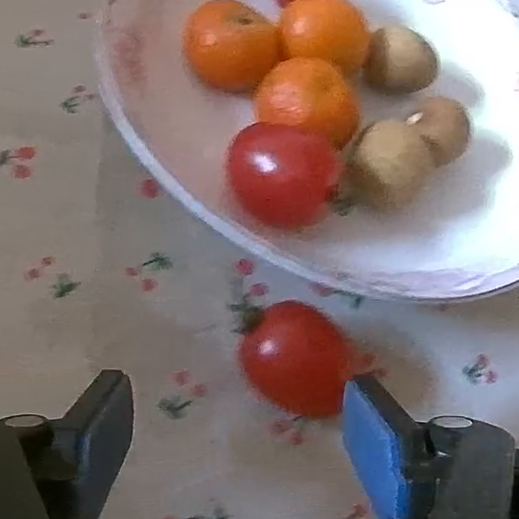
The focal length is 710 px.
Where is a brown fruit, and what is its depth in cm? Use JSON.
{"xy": [443, 121], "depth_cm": 23.7}
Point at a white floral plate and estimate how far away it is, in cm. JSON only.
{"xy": [495, 215], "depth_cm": 24.3}
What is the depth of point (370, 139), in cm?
22.5
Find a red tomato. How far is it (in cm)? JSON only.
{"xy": [294, 357], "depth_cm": 19.0}
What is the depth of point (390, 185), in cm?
22.0
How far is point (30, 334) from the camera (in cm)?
19.0
